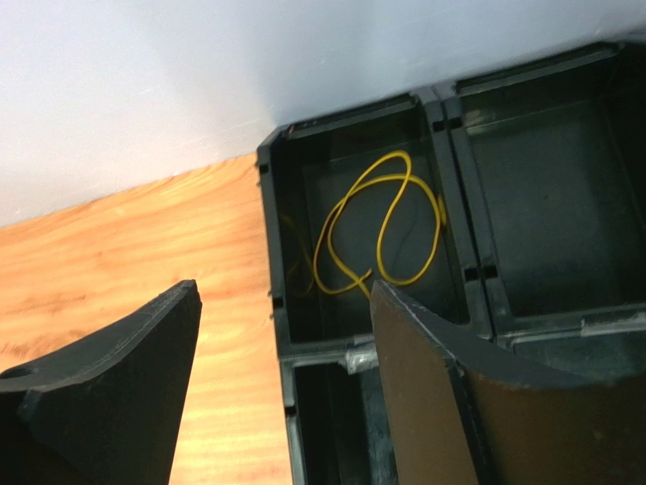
Question: Whether the black bin at column 557, row 192 is to the gripper's right. Reply YES or NO.
Answer: YES.

Question: From where this photo was taken, how far away is the black bin at column 557, row 192? A rough figure will do.
Answer: 0.30 m.

